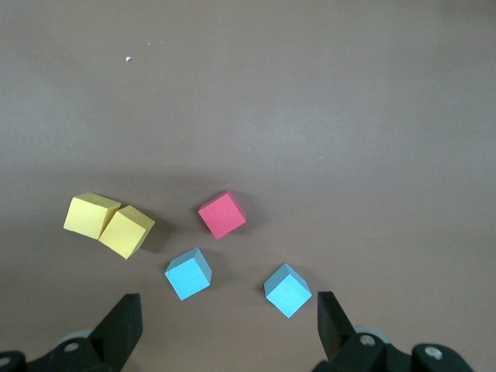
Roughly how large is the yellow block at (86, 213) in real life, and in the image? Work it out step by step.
Physical size: about 6.9 cm
Opposite edges: (69, 207), (108, 221)
Apparent size = sqrt((108 - 69)^2 + (221 - 207)^2) = 41 px
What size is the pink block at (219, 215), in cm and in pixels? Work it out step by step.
Physical size: about 6.6 cm
Opposite edges: (206, 224), (239, 204)
Apparent size = sqrt((239 - 206)^2 + (224 - 204)^2) = 39 px
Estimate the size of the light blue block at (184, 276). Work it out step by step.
Physical size: about 7.4 cm
Opposite edges: (171, 284), (207, 263)
Apparent size = sqrt((207 - 171)^2 + (284 - 263)^2) = 42 px
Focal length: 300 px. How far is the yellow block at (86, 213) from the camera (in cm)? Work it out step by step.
Distance = focal length * physical size / apparent size = 300 * 6.9 / 41 = 50.5 cm
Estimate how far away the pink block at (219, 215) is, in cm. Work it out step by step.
Distance = focal length * physical size / apparent size = 300 * 6.6 / 39 = 50.8 cm
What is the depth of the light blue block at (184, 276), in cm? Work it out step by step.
Distance = focal length * physical size / apparent size = 300 * 7.4 / 42 = 52.9 cm
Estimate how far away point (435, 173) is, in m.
0.57
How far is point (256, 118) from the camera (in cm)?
55.5
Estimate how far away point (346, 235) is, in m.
0.58
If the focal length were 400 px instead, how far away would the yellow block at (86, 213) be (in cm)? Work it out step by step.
Distance = focal length * physical size / apparent size = 400 * 6.9 / 41 = 67.3 cm
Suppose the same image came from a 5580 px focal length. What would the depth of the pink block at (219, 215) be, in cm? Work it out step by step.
Distance = focal length * physical size / apparent size = 5580 * 6.6 / 39 = 944.3 cm
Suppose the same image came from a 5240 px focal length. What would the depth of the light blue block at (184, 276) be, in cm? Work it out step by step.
Distance = focal length * physical size / apparent size = 5240 * 7.4 / 42 = 923.2 cm
